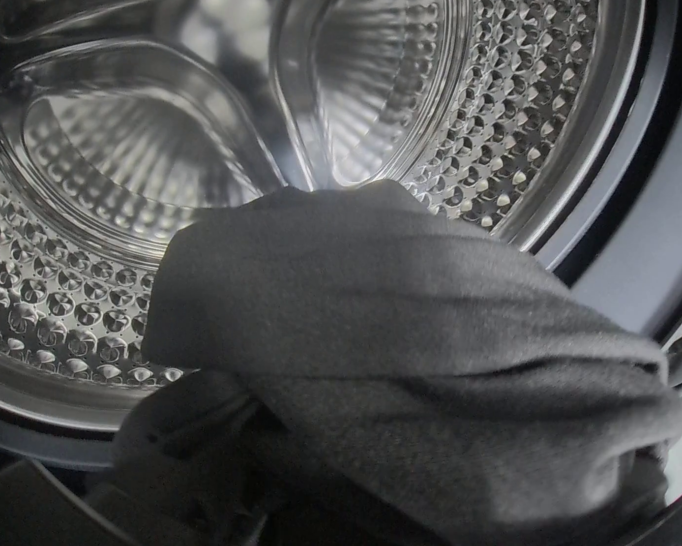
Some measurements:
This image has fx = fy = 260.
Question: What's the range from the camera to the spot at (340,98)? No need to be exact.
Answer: Depth: 0.23 meters.

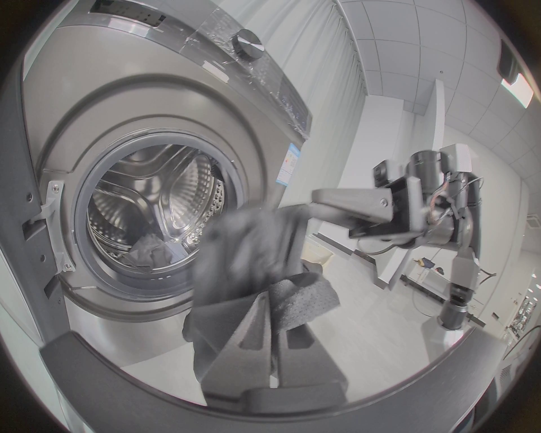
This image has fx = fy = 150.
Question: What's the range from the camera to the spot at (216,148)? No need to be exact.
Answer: Depth: 0.23 meters.

